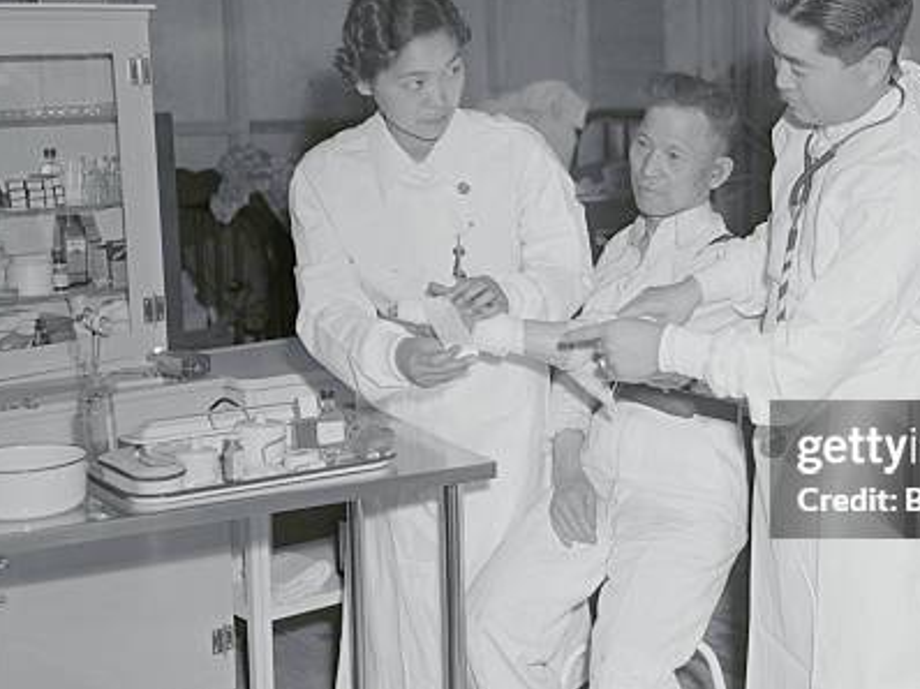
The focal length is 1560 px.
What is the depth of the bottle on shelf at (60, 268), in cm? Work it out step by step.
Opposite edges: (57, 252), (63, 291)
Real size: about 8.1 cm
Apparent size = sqrt((63 - 57)^2 + (291 - 252)^2) = 39 px
Depth = focal length * real size / apparent size = 1560 * 8.1 / 39 = 324.0 cm
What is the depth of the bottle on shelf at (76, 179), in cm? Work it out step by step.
Opposite edges: (74, 157), (74, 206)
Real size: about 10.1 cm
Apparent size = 206 - 157 = 49 px
Depth = focal length * real size / apparent size = 1560 * 10.1 / 49 = 321.6 cm
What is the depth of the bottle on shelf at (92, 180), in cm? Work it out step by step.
Opposite edges: (92, 155), (92, 206)
Real size: about 10.4 cm
Apparent size = 206 - 155 = 51 px
Depth = focal length * real size / apparent size = 1560 * 10.4 / 51 = 318.1 cm
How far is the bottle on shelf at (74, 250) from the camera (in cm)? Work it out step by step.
Opposite edges: (72, 214), (77, 287)
Real size: about 15.0 cm
Apparent size = sqrt((77 - 72)^2 + (287 - 214)^2) = 73 px
Depth = focal length * real size / apparent size = 1560 * 15.0 / 73 = 320.5 cm
